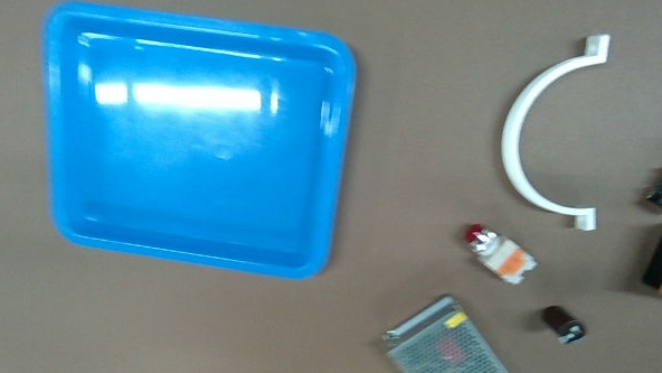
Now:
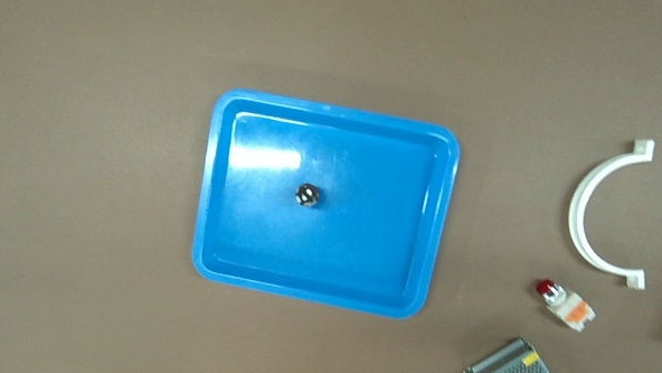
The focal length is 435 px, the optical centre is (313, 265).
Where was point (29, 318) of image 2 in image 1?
out of view
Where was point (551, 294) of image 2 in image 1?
[480, 242]
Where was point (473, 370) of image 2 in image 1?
[394, 333]
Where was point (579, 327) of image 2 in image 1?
[517, 279]
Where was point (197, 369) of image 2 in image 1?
[87, 343]
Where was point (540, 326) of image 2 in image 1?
[472, 279]
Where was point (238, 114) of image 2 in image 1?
[80, 36]
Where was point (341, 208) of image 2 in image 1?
[222, 150]
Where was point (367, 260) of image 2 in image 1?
[260, 211]
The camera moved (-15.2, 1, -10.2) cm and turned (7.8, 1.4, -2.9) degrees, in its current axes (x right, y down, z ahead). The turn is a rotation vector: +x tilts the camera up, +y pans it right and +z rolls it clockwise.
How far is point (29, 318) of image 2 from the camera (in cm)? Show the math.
Match in image 1: out of view, so can't triangulate
Depth ~ 67.1 cm
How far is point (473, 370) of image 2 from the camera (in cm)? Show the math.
Match in image 1: (394, 333)
Lens distortion: small
Corrected for the turn = (394, 333) rotated by (-7.8, -1.4, 2.9) degrees = (380, 399)
Shift in x = 380 - 473 = -93 px
Pixels from centre = 380 - 313 = 67 px
Depth = (focal length * move right - pixels from centre * move ahead) / shift = (435 * (-15.2) - 67 * (-10.2)) / (-93) = (-6612 - (-683.4)) / (-93) = -5928.6 / (-93) = 63.7 cm
